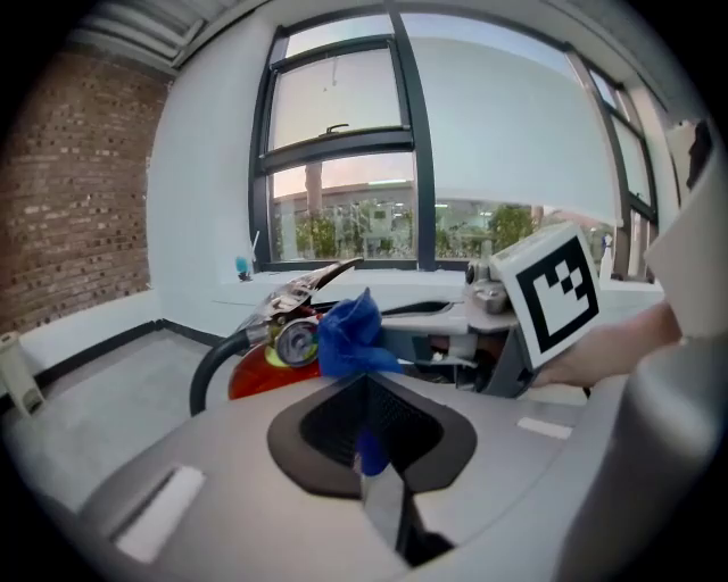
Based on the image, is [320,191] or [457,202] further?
[320,191]

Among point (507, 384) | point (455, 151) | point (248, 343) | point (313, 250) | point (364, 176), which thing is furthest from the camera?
point (313, 250)

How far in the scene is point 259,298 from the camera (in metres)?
0.65

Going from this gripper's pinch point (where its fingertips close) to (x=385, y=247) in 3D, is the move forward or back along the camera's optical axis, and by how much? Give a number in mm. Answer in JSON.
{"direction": "forward", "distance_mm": 757}

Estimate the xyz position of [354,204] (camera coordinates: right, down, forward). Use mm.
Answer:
(-43, -443, 851)

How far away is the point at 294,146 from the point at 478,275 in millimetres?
1093

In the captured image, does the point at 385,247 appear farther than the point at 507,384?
Yes

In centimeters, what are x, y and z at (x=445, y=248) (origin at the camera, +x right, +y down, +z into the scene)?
(41.1, -19.7, 79.4)

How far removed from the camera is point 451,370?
0.513 feet

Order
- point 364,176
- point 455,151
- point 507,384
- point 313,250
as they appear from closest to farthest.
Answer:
point 507,384 → point 455,151 → point 364,176 → point 313,250

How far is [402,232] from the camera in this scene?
32.87 inches

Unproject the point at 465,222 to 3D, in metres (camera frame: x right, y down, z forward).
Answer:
(0.516, -0.330, 0.754)

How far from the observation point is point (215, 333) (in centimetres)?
77.0

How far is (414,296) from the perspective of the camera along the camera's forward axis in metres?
0.54

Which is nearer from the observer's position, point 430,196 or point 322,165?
point 430,196

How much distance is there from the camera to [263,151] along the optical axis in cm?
77.0

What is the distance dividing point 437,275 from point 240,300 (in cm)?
85.3

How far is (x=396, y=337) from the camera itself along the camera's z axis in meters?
0.13

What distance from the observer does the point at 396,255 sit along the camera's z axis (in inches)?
34.03

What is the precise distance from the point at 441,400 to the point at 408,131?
3.280 ft

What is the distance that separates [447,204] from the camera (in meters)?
0.75

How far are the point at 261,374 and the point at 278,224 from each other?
1049 mm

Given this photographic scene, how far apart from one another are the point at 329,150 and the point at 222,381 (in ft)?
3.95

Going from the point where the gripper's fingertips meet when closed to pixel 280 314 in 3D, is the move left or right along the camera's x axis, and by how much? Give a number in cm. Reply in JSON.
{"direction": "left", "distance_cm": 7.1}

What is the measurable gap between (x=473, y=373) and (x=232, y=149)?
49.30 inches

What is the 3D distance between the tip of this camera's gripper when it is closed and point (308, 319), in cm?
5.8

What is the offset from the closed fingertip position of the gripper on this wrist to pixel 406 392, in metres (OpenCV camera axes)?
(0.014, -0.002, -0.035)
